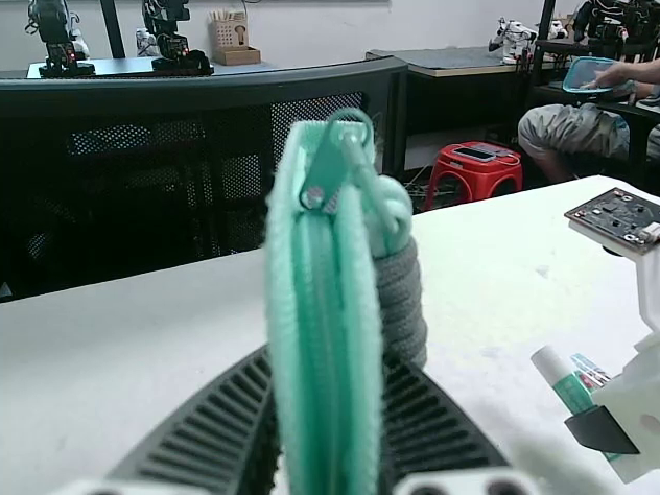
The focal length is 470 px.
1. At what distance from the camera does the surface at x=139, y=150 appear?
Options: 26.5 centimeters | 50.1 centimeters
50.1 centimeters
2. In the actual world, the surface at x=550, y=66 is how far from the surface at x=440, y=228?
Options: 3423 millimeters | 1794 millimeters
1794 millimeters
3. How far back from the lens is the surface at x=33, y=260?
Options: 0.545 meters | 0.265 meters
0.545 meters
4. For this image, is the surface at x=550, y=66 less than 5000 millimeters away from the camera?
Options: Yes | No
Yes
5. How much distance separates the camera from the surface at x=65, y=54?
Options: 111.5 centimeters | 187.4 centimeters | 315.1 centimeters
111.5 centimeters
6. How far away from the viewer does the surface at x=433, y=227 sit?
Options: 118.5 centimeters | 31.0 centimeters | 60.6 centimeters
60.6 centimeters
